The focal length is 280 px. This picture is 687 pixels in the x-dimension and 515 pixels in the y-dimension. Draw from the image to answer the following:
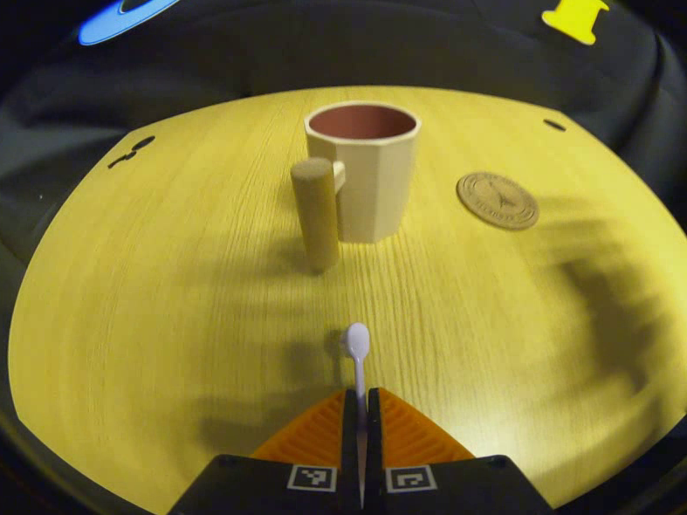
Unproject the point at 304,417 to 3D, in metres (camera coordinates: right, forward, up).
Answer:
(-0.019, 0.104, -0.080)

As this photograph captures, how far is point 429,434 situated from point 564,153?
1.623ft

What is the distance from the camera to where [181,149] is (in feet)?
1.157

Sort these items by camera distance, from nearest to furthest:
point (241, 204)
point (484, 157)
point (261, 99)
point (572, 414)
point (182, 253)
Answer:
point (572, 414) < point (182, 253) < point (241, 204) < point (484, 157) < point (261, 99)

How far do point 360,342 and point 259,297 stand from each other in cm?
9.0

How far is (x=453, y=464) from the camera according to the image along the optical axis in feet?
0.189

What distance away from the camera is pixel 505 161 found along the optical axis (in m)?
0.292

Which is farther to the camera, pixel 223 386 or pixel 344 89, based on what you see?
pixel 344 89

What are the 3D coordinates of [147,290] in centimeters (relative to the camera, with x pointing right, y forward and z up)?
(-17.4, 20.2, -3.0)

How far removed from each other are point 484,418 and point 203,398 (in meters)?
0.184

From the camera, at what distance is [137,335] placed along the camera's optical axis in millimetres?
175

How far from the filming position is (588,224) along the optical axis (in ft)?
0.743

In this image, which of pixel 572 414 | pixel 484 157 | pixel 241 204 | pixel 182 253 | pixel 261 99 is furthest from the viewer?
pixel 261 99

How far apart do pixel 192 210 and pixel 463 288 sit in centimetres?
26.8

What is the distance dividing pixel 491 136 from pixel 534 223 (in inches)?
7.86

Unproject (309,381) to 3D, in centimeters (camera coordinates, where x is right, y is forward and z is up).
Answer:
(-2.2, 15.7, -8.6)

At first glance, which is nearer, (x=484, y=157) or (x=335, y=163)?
(x=335, y=163)

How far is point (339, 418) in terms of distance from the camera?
10.3 cm

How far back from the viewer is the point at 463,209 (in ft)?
0.789

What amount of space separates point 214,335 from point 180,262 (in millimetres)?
88

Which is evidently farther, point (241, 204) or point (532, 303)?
point (241, 204)

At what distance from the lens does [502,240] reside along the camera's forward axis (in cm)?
21.7

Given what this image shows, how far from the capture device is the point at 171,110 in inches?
18.01
